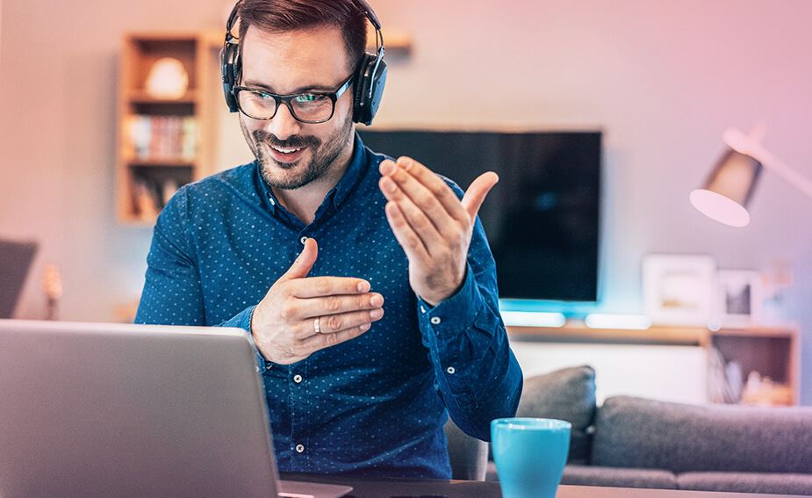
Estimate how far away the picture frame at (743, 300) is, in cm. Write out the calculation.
Endpoints: (740, 269), (740, 325)
Physical size ≈ 26.3 cm
Size in the image = 325 - 269 = 56 px
Focal length ≈ 890 px
Distance from the camera = focal length · physical size / size in the image = 890 · 26.3 / 56 = 418.0 cm
